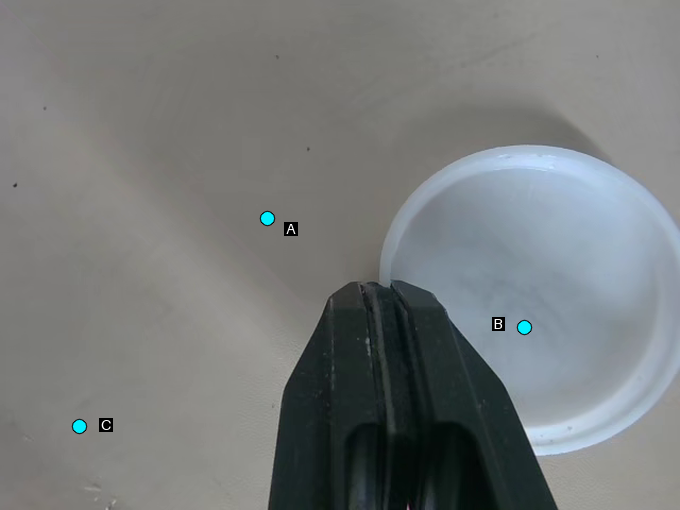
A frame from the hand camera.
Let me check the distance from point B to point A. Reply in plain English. Just about 0.067 metres.
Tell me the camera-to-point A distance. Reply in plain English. 0.100 metres from the camera.
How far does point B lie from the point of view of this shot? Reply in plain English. It's about 0.099 metres away.
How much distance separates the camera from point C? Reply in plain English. Roughly 0.103 metres.
